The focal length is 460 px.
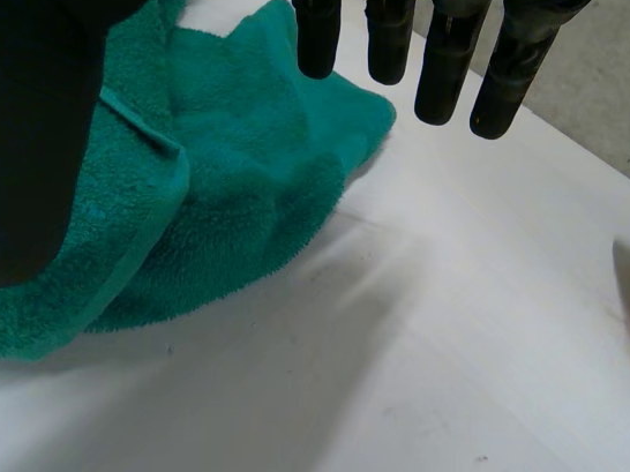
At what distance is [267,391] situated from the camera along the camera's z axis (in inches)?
6.69

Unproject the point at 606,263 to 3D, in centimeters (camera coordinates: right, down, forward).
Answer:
(23.8, 2.3, 37.7)

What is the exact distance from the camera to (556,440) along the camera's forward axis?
0.704ft

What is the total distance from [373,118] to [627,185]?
443mm

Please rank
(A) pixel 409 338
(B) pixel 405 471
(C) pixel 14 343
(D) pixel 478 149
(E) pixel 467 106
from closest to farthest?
1. (C) pixel 14 343
2. (B) pixel 405 471
3. (A) pixel 409 338
4. (D) pixel 478 149
5. (E) pixel 467 106

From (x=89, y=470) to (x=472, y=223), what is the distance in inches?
10.94

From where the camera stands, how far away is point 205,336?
0.17 m

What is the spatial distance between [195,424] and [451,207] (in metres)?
0.24

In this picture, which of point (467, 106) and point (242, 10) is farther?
point (467, 106)

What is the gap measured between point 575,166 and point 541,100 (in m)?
0.14

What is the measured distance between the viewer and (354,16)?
0.60 metres

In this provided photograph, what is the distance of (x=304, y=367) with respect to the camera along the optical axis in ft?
0.60

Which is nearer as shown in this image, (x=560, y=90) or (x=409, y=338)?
(x=409, y=338)

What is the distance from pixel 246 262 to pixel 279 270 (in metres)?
0.02

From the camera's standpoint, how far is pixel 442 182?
13.95 inches

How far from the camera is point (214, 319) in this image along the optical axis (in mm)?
182

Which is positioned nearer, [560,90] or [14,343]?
[14,343]

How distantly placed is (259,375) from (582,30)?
0.64 metres

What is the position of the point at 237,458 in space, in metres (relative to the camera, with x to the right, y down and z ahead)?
(-0.026, 0.074, 0.149)

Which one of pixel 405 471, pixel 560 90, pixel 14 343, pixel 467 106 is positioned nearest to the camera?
pixel 14 343

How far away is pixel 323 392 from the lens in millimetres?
180

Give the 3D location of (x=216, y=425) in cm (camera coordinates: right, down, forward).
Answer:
(-3.4, 6.5, 15.3)

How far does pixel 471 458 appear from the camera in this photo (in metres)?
0.19
